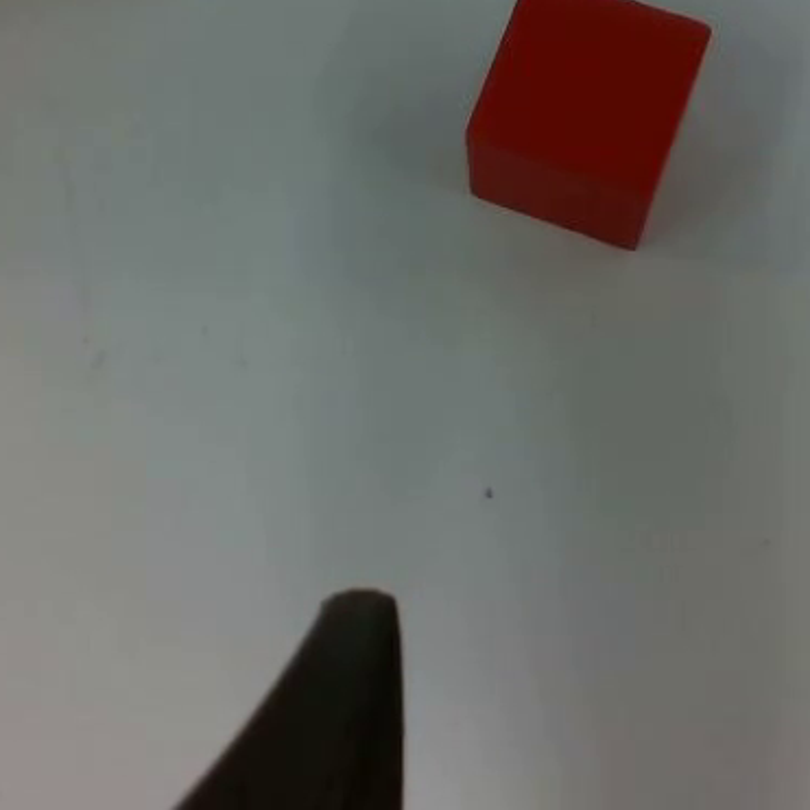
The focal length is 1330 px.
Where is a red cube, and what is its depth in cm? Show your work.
Pixel: (588, 105)
Edge pixels: (486, 75), (672, 139)
Size in pixels = √((672 - 486)² + (139 - 75)²) = 197 px
Physical size ≈ 4.9 cm
Distance = focal length · physical size / size in pixels = 1330 · 4.9 / 197 = 33.1 cm
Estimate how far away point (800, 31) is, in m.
0.387
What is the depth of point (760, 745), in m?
0.335
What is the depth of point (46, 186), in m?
0.381
